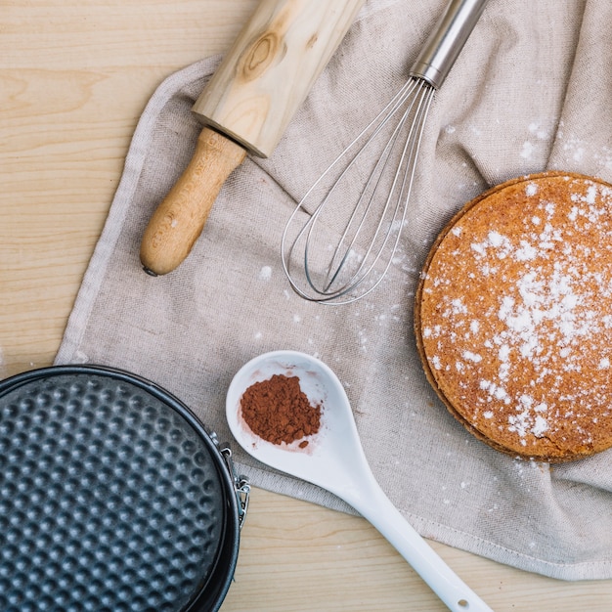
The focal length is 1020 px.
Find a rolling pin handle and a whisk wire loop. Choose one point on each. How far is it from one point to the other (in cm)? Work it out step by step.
Rolling pin handle: pixel (189, 203), depth ≈ 61.2 cm
Whisk wire loop: pixel (368, 205), depth ≈ 66.1 cm
Gap across the image ≈ 11.1 cm
Depth gap = 66.1 - 61.2 = 4.9 cm
Distance = √(gap across the image² + depth gap²) = √(11.1² + 4.9²) = 12.1 cm
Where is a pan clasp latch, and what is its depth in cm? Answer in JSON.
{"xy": [238, 485], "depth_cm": 60.7}
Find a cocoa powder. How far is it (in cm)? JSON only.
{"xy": [280, 411], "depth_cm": 64.1}
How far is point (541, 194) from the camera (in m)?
0.632
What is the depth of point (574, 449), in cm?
63.4
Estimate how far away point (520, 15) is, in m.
0.655
